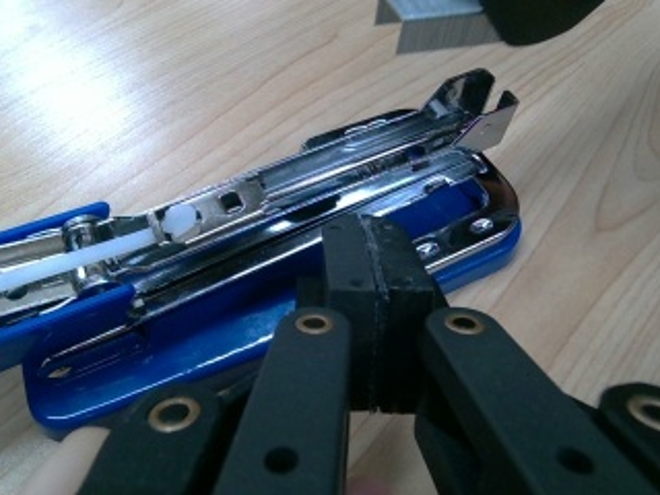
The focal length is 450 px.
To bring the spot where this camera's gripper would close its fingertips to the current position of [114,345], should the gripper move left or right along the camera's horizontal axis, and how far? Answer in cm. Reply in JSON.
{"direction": "left", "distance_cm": 5.3}

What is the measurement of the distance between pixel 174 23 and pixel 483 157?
0.15 metres

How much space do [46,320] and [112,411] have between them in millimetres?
26

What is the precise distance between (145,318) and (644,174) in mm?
164

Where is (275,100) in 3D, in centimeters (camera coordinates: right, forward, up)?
(-2.1, 16.8, 5.6)

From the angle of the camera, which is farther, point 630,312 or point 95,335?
point 630,312

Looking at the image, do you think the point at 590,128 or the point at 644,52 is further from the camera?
the point at 644,52

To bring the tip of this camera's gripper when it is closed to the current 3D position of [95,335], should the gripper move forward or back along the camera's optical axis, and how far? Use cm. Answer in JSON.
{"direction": "back", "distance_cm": 2.0}

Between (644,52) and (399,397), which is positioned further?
(644,52)

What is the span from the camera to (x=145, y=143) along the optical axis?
0.498 feet

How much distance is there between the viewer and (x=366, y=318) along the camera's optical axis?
0.230 feet

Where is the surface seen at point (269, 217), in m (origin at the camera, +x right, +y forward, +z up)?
(-0.014, 0.101, 0.007)

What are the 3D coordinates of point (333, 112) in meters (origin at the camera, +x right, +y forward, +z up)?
(0.001, 0.166, 0.050)

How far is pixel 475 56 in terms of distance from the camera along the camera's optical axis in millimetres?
190

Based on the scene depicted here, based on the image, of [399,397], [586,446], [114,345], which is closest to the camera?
[586,446]

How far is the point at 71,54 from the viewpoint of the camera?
179 millimetres

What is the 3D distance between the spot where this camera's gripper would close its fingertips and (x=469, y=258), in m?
0.03

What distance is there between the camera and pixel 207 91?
16.9 cm

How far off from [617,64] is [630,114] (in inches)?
1.29

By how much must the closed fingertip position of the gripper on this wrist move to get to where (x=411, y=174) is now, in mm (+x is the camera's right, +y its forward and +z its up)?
(14, 3, 21)

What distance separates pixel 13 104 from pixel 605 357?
0.21 m

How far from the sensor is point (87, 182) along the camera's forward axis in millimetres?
141

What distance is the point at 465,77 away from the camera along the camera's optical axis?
0.11 m

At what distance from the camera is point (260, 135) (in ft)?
0.51

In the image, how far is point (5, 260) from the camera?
0.09 m

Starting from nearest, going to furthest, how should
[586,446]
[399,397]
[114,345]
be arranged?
[586,446] → [399,397] → [114,345]

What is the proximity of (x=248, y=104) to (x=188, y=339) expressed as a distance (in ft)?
0.32
